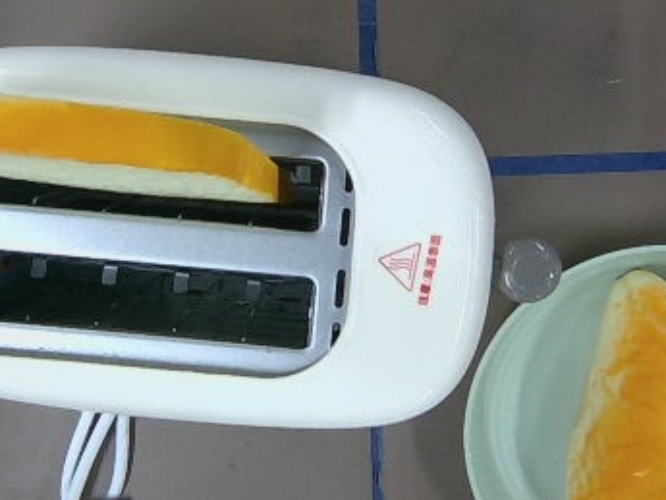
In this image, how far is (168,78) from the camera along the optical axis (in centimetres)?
30.9

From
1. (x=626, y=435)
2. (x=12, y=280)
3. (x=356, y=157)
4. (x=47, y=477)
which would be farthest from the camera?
(x=47, y=477)

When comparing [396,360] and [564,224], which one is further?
[564,224]

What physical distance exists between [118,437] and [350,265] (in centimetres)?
24.2

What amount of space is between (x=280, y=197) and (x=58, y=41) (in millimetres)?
204

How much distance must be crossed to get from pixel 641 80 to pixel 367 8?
148 millimetres

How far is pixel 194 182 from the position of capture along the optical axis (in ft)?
0.873

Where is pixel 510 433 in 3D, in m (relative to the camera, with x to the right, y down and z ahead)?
(0.096, 0.099, 0.493)

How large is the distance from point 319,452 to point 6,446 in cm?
17.5

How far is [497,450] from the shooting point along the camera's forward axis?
491 millimetres

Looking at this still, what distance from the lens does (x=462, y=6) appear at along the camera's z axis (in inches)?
17.82

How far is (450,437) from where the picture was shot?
0.500 meters

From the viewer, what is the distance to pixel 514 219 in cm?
47.4

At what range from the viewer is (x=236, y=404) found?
32.0 centimetres

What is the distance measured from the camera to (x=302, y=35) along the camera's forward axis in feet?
1.502

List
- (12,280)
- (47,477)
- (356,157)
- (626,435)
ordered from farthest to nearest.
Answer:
(47,477), (626,435), (12,280), (356,157)

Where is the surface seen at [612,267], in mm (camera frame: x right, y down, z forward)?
(146, 9, 465)

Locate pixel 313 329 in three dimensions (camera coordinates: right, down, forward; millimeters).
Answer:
(-7, 28, 320)

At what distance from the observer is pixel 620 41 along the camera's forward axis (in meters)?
0.454

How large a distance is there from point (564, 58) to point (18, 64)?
0.275m

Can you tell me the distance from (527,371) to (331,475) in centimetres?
12.3

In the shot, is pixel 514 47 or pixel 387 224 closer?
pixel 387 224
